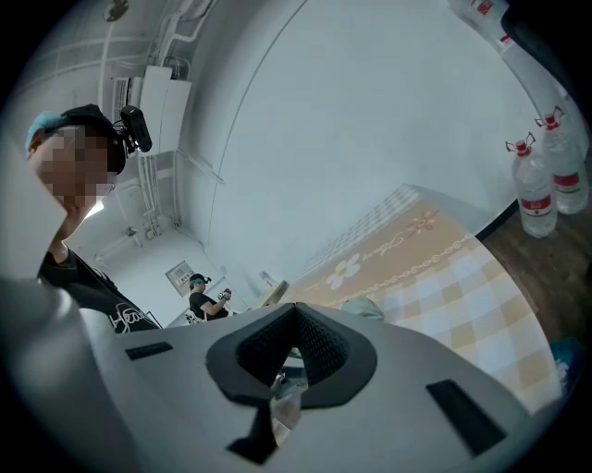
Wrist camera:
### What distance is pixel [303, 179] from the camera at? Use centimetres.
It's roughly 100 centimetres from the lens.

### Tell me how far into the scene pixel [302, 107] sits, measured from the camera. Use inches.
Close to 30 inches.

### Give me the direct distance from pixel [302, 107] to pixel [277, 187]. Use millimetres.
I'd say 638 millimetres.

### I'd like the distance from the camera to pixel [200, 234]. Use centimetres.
Estimated at 235 centimetres.

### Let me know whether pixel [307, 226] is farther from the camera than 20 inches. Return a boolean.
true

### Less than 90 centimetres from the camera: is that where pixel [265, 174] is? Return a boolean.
false

